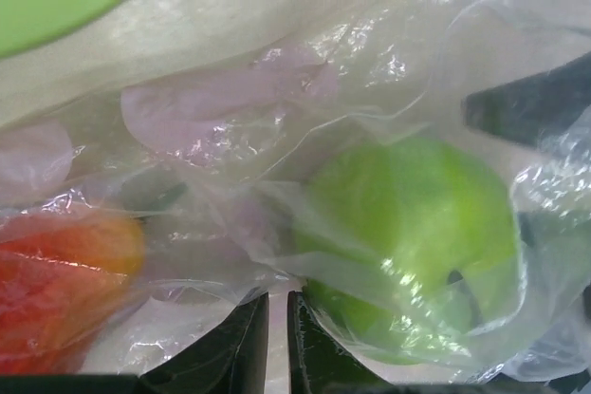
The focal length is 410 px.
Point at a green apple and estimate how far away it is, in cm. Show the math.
Location: (409, 199)
Endpoints: (393, 144), (424, 359)
Apparent span = sqrt((424 - 393)^2 + (359 - 144)^2) = 217 px
Actual span ≈ 7.5 cm
Depth = focal length * actual span / apparent span = 410 * 7.5 / 217 = 14.2 cm
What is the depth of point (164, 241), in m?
0.140
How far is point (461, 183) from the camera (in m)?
0.138
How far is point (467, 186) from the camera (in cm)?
13.9
